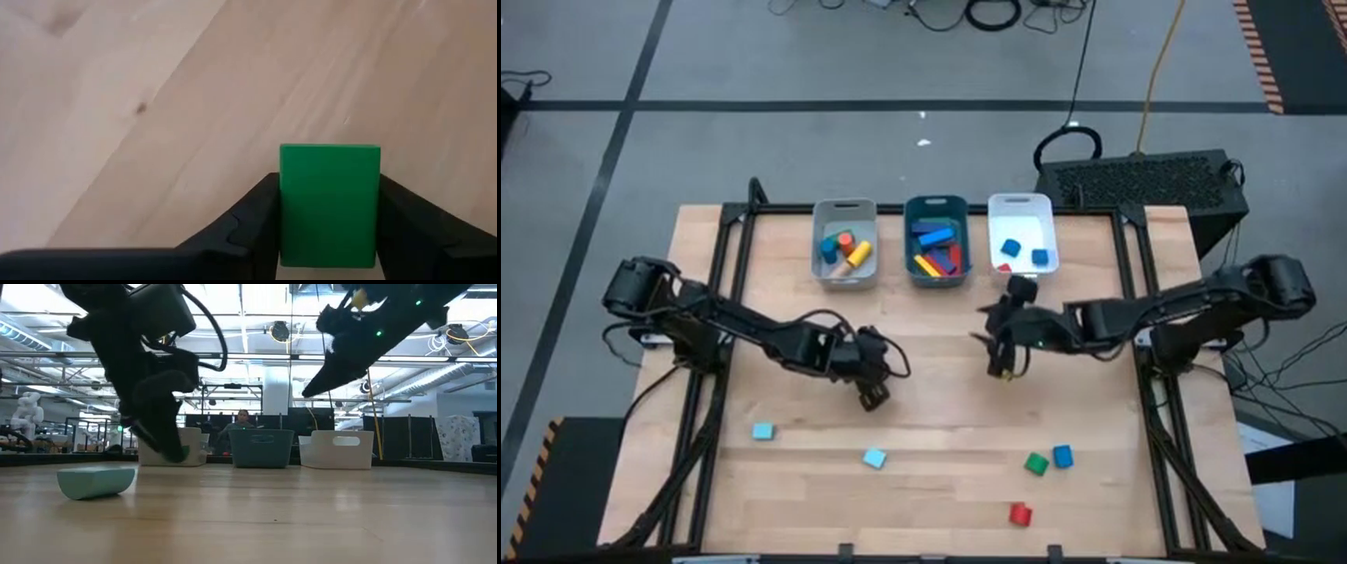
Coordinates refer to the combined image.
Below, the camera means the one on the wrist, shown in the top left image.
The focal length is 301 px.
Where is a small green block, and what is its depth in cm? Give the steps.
Position in the image: (329, 204)
Endpoints: (329, 145), (329, 267)
Apparent size = 267 - 145 = 122 px
Real size ≈ 3.9 cm
Distance = focal length × real size / apparent size = 301 × 3.9 / 122 = 9.6 cm
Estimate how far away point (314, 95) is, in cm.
13.0
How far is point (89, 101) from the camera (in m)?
0.121
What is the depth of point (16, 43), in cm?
12.2
